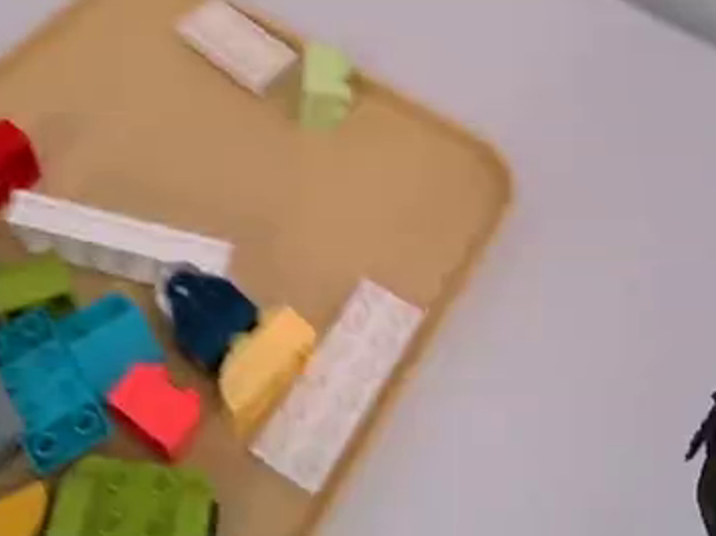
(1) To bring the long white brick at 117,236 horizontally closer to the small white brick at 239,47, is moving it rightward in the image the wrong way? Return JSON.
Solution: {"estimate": "no"}
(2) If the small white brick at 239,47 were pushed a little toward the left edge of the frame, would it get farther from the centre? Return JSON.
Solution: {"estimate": "yes"}
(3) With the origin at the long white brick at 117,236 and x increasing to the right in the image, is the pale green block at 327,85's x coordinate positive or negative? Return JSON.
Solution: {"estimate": "positive"}
